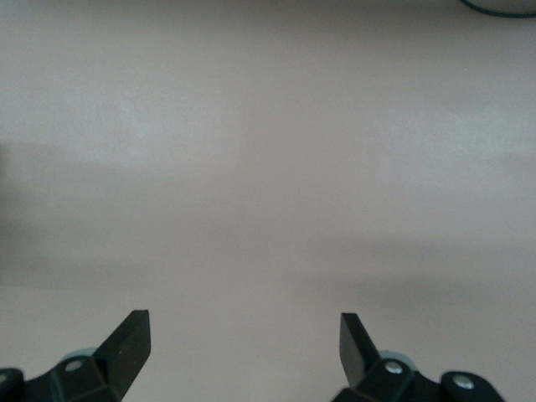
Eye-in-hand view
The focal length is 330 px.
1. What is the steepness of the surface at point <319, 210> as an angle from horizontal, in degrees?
0 deg.
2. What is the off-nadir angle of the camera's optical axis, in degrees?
5 deg.
